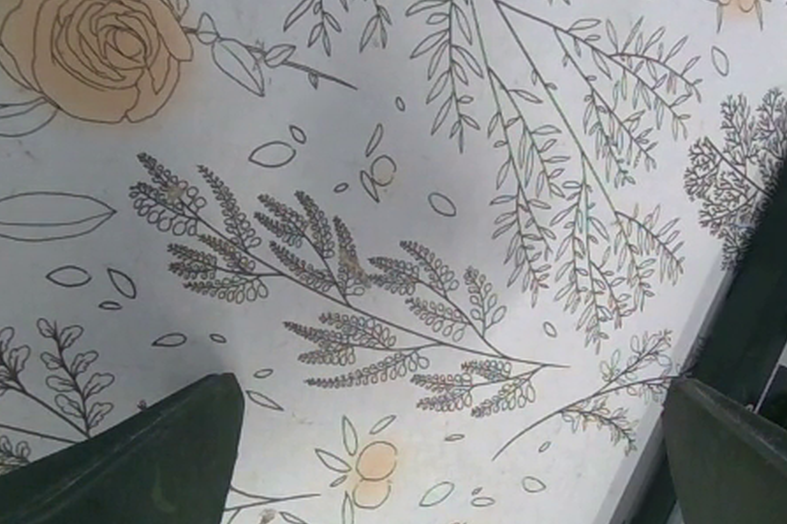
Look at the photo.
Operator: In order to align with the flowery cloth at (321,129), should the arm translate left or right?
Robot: Looks like left.
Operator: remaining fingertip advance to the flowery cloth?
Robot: The flowery cloth: 0.038m.
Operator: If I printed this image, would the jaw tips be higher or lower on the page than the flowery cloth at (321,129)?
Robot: The jaw tips are lower in the image.
